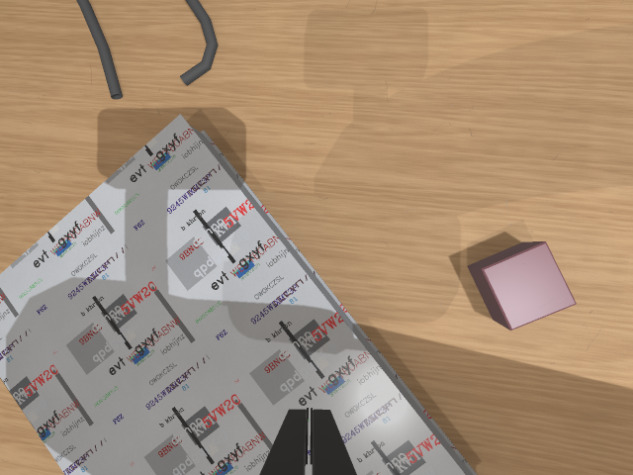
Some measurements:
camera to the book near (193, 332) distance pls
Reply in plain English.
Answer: Around 19.1 cm.
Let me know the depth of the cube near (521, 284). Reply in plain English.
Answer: Its depth is about 17.2 cm.
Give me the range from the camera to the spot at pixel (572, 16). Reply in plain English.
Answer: The camera is 19.8 cm from the spot at pixel (572, 16).
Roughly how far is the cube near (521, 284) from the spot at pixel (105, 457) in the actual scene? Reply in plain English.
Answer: I get 20.5 cm.
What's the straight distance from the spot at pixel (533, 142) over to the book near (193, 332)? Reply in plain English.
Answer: Looks like 18.5 cm.
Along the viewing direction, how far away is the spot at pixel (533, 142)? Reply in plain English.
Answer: Roughly 19.9 cm from the viewpoint.
